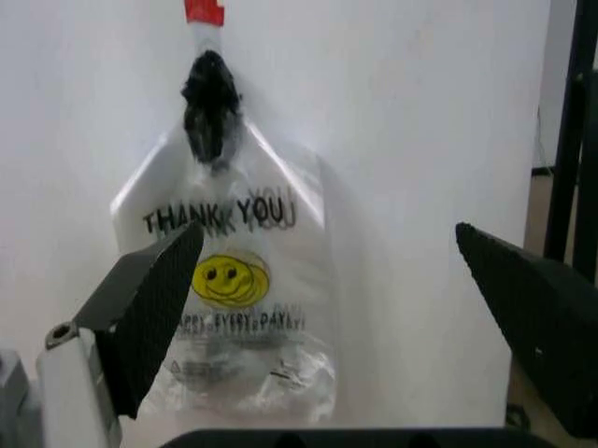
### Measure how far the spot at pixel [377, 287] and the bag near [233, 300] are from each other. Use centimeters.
Close to 25.2 centimeters.

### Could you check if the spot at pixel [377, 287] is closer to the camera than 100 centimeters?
yep

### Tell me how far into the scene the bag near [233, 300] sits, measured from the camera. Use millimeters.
Depth: 503 millimeters.

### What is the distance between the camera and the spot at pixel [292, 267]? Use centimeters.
Roughly 46.9 centimeters from the viewpoint.

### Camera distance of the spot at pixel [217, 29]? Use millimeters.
Estimated at 455 millimeters.

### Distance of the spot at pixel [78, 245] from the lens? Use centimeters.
I'd say 53.5 centimeters.

